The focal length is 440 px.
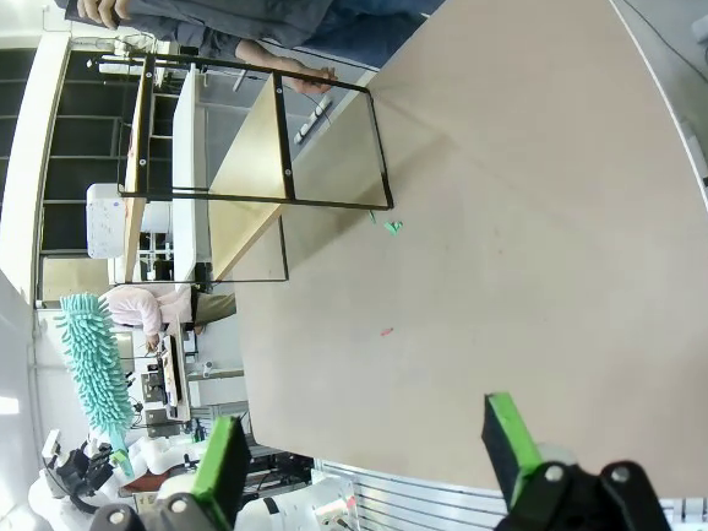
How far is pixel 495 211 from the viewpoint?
1.494 ft

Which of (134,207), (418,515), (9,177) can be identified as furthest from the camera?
(9,177)

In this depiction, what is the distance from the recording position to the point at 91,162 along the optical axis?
19.428ft

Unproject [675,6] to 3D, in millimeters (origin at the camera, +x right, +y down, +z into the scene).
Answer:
(953, -778, 882)

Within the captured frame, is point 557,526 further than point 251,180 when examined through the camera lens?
No

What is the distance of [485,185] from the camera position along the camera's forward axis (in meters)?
0.466

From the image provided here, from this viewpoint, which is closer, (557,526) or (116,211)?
(557,526)

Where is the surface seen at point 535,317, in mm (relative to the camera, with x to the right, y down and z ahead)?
(181, 50, 410)

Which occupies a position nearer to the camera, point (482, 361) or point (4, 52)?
point (482, 361)

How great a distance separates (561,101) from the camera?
1.223ft

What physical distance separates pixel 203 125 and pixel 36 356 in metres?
4.987

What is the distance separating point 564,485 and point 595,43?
1.313 ft

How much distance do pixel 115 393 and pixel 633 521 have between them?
0.769m

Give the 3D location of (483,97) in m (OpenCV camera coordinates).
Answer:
(0.147, -0.191, 0.461)

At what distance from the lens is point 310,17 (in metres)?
0.707

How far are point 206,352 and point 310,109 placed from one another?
2.495 meters

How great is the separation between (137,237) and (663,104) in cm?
62.0

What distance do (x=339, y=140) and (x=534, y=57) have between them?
0.406m

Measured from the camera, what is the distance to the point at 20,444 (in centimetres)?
355.6

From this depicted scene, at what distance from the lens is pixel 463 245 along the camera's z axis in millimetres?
498

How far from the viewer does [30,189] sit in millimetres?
5125

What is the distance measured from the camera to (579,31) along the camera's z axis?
1.128 ft

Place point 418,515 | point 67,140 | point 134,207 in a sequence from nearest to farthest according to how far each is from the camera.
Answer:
1. point 134,207
2. point 418,515
3. point 67,140
